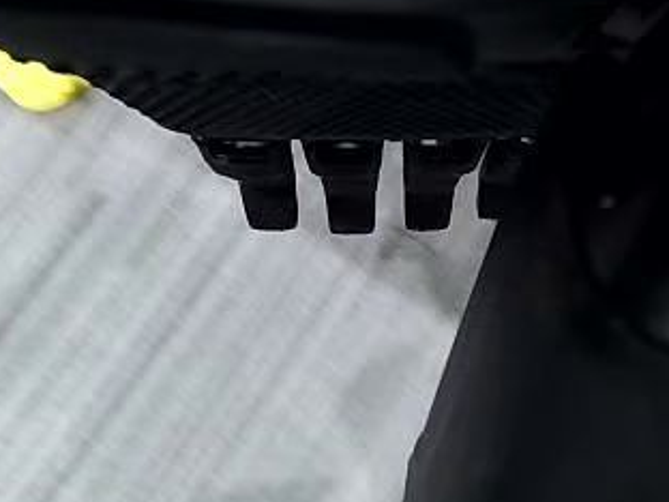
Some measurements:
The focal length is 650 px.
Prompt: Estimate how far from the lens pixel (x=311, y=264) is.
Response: Looks like 66.9 cm.

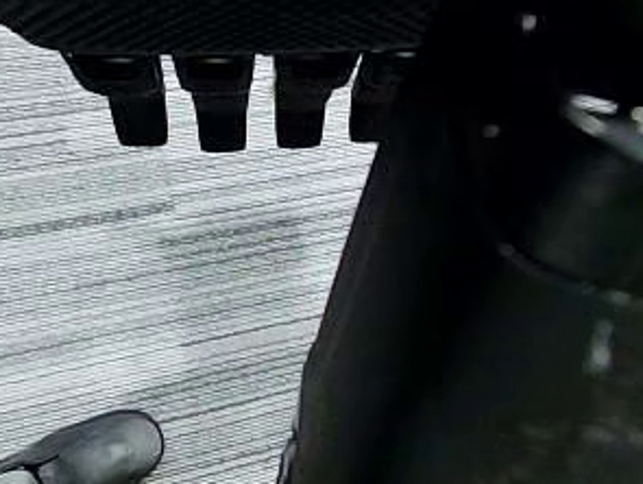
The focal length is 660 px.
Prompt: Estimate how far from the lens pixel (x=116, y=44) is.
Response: Looks like 8.5 cm.

